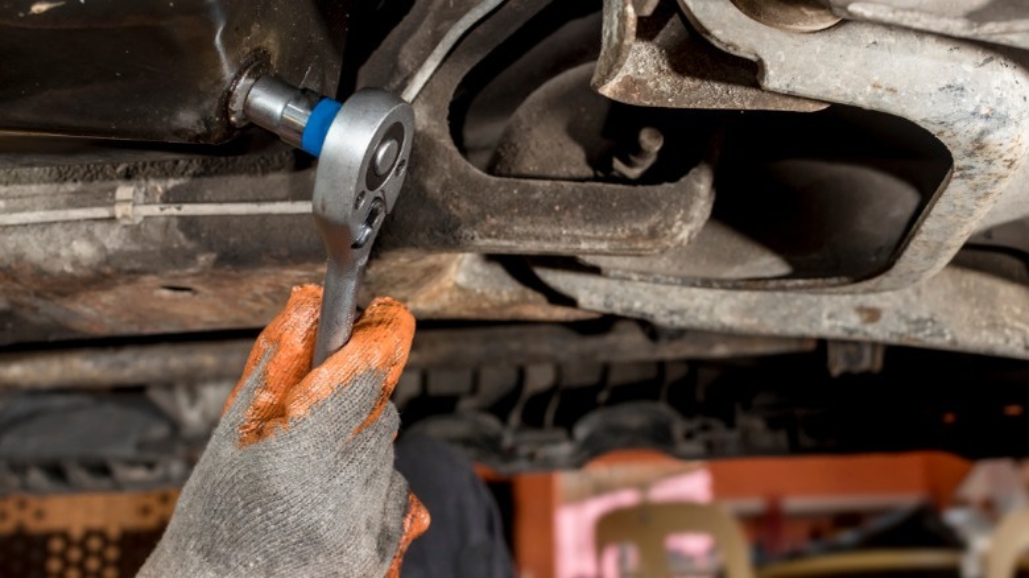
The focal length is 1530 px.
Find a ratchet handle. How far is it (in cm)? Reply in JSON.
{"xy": [337, 310], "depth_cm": 80.6}
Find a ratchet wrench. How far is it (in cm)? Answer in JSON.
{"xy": [339, 180], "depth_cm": 72.9}
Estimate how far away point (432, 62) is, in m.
0.881
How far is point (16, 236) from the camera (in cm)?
94.8
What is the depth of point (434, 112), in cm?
90.3
